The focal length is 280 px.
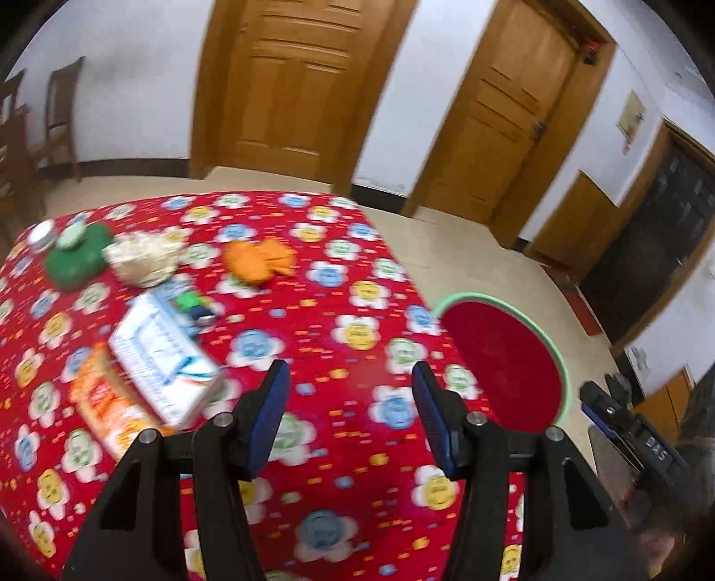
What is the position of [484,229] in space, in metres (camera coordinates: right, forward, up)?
(1.052, 2.013, 0.541)

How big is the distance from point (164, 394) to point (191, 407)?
22mm

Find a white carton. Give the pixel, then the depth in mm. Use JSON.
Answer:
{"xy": [163, 353], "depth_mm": 141}

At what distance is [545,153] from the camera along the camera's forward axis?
1423mm

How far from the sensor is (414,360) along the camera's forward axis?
0.232m

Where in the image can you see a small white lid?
(43, 235)

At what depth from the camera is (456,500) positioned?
0.497 ft

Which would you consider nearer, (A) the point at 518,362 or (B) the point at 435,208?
(A) the point at 518,362

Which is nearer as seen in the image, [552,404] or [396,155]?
[552,404]

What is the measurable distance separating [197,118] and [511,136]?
200.0 centimetres

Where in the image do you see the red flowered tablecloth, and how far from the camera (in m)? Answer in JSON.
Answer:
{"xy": [340, 286], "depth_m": 0.270}

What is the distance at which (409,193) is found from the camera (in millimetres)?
1563

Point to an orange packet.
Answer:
(110,411)

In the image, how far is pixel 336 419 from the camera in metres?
0.179

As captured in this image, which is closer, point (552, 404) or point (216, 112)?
point (552, 404)

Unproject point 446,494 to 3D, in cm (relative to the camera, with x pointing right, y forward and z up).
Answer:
(6.8, 15.4, -14.5)

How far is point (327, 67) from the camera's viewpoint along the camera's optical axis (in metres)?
1.118

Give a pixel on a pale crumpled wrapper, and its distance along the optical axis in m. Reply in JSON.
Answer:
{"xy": [143, 262], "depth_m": 0.180}

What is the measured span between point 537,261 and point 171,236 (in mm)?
2528

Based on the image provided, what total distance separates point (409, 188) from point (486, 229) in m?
0.907

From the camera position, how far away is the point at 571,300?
1.772 m

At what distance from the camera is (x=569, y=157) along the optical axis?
1.290 meters
